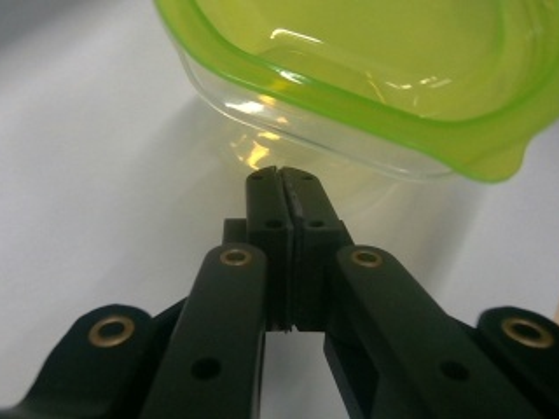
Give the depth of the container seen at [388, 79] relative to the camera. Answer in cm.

16.4 centimeters

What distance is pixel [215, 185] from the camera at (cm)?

12.9 centimeters

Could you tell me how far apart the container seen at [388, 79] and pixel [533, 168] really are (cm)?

7.0 centimeters

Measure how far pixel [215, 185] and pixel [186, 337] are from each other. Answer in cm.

7.7 centimeters

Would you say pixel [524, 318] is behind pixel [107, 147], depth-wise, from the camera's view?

no

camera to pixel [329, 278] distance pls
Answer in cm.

8.3 centimeters

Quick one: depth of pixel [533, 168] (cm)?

16.2 centimeters

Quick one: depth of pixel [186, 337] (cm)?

5.7 centimeters

